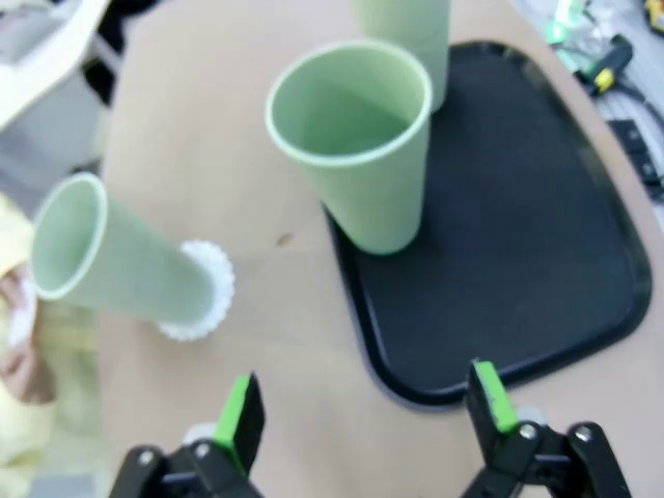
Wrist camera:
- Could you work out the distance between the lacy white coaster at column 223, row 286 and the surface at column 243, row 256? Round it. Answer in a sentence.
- From the lacy white coaster at column 223, row 286 to the surface at column 243, row 256 it is 3cm.
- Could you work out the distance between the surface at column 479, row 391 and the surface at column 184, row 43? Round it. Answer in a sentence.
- From the surface at column 479, row 391 to the surface at column 184, row 43 it is 62cm.
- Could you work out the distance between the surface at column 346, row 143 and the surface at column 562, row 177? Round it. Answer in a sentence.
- From the surface at column 346, row 143 to the surface at column 562, row 177 it is 21cm.
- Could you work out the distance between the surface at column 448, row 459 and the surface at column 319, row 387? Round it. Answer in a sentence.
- From the surface at column 448, row 459 to the surface at column 319, row 387 it is 12cm.
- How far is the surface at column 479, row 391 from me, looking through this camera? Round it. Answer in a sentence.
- The distance from the camera to the surface at column 479, row 391 is 12cm.
